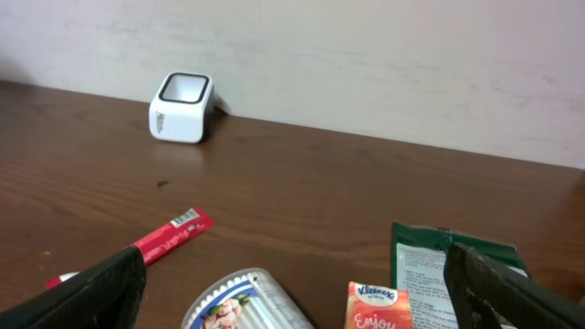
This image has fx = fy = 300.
| range to pixel 207,261 | 30.0cm |
| measured depth of pixel 279,34 | 54.5cm |
| depth of pixel 202,179 | 42.1cm |
| closest to lens, pixel 384,15 or pixel 223,219 | pixel 223,219 |
| estimated depth of pixel 116,175 | 40.4cm |
| depth at pixel 113,232 | 31.9cm |
| pixel 279,34 / pixel 207,261 distance | 42.2cm |
